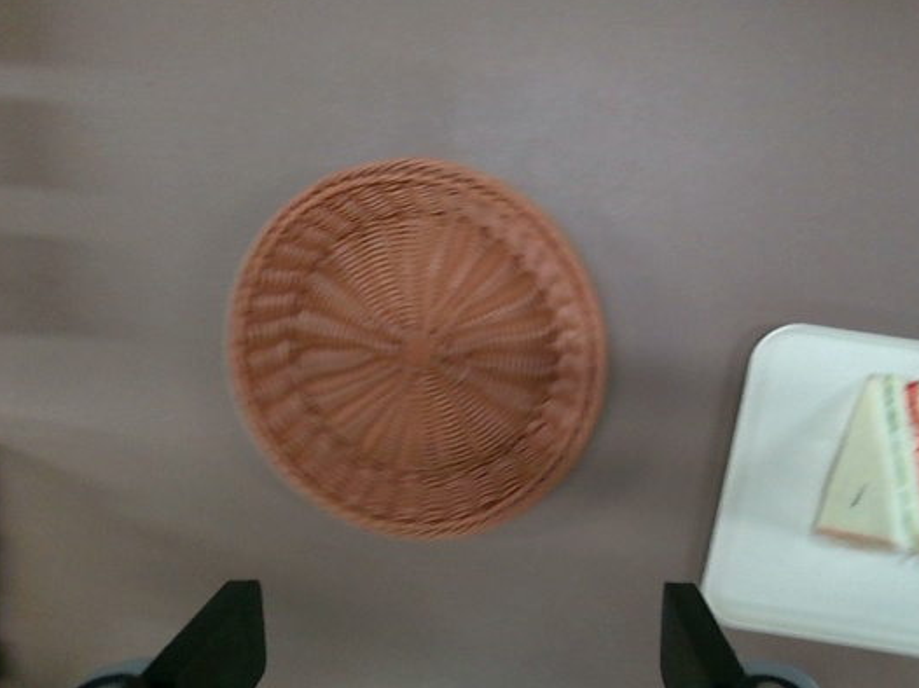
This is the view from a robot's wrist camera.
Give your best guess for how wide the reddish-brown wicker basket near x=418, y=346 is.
Approximately 29.0 centimeters.
